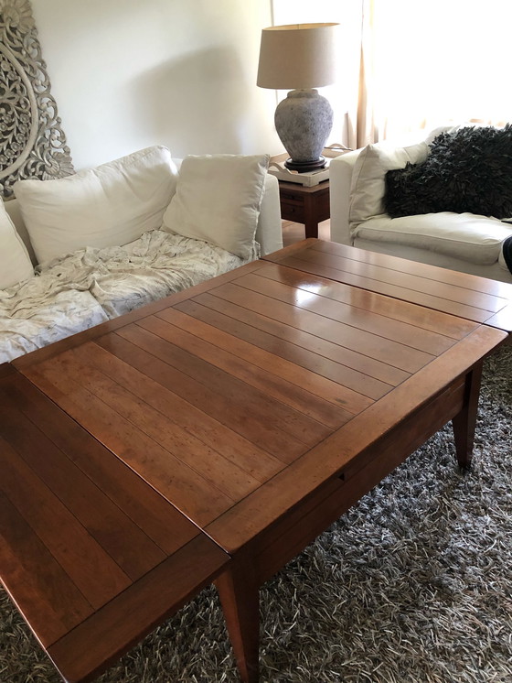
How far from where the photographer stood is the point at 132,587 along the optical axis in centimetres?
92

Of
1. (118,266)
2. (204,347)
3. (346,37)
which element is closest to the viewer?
(204,347)

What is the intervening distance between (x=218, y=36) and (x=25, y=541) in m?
3.12

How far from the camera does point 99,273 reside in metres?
2.38

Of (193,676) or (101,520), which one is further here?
(193,676)

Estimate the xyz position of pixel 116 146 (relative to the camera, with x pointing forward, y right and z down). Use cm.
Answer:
(302, -76, -107)

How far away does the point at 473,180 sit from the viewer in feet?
8.18

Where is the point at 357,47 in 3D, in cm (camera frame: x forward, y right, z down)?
(385, 71, -205)

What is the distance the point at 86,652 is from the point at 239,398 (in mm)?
656

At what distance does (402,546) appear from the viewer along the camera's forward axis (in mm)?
1509

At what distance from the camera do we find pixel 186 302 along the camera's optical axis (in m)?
1.89

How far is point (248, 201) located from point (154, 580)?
1.91 meters

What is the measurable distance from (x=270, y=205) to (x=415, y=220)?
2.26 feet

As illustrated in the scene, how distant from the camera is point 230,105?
3.48 meters

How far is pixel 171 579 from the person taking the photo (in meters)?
0.93

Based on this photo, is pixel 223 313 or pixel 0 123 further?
pixel 0 123

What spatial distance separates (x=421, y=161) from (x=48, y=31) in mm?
1903

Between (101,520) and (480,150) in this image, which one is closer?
(101,520)

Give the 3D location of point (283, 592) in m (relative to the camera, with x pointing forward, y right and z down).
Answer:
(1.42, 0.07, 0.65)

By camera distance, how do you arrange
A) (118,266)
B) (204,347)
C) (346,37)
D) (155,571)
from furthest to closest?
1. (346,37)
2. (118,266)
3. (204,347)
4. (155,571)

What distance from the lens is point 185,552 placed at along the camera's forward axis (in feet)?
3.21

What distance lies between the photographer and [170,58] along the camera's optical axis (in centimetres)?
309

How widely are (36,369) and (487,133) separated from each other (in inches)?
85.4
